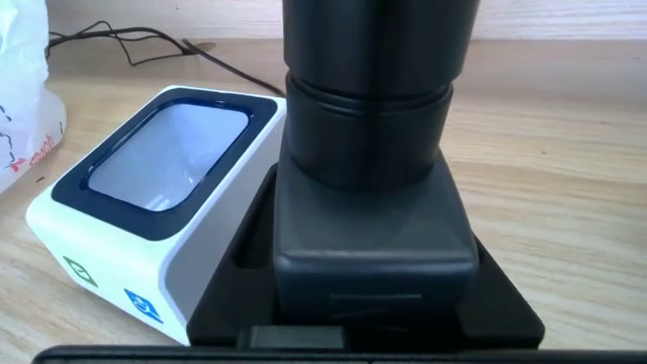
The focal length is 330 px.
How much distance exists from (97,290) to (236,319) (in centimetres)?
13.9

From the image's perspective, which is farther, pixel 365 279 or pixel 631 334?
pixel 631 334

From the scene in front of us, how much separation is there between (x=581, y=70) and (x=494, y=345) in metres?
0.321

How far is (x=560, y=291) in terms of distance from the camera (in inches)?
5.81

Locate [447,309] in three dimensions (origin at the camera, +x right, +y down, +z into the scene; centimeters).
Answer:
(2.6, 2.6, 6.8)

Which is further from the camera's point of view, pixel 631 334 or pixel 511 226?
pixel 511 226

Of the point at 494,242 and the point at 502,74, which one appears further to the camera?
the point at 502,74

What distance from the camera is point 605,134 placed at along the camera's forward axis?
0.221 metres

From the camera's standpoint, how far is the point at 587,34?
12.63 inches

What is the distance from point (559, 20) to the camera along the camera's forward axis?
12.73 inches

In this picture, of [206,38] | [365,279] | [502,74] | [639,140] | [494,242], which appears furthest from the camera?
[206,38]

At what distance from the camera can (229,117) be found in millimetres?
173

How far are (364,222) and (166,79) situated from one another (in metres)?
0.411

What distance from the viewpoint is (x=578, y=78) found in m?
0.275

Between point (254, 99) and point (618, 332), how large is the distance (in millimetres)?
193

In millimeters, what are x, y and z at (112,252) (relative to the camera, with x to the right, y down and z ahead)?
(-82, 27, 127)

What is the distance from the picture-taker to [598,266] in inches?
6.05

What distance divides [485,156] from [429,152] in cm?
17.3

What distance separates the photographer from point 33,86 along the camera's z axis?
0.919 ft

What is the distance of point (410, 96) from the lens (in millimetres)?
61

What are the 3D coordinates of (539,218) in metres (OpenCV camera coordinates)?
(0.119, 0.020, 0.179)

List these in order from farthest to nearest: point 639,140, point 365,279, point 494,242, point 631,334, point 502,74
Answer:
point 502,74 → point 639,140 → point 494,242 → point 631,334 → point 365,279
